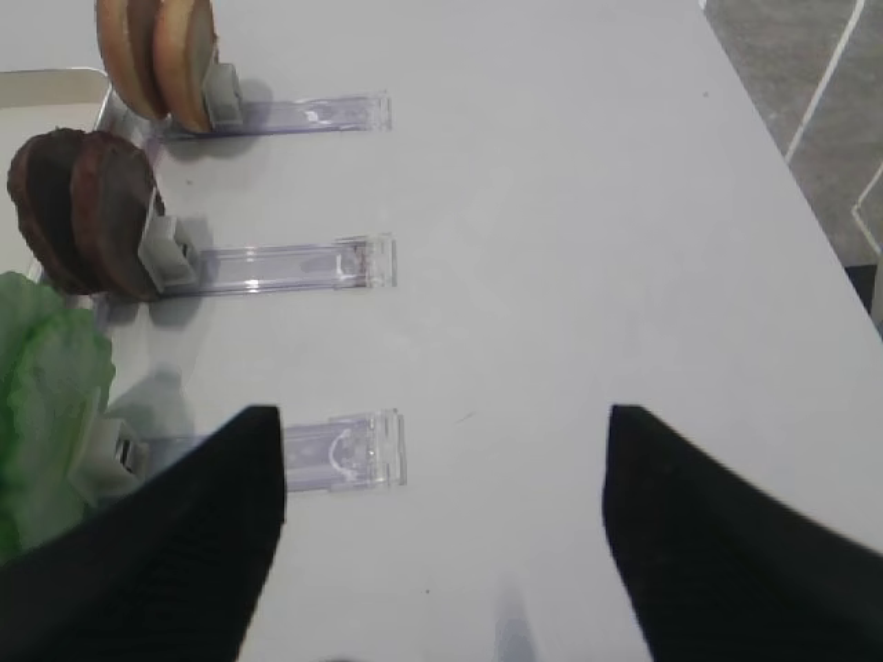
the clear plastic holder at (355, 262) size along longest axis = 12.1 cm
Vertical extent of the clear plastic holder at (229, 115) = 4.1 cm
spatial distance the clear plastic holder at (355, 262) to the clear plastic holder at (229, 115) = 16.2 cm
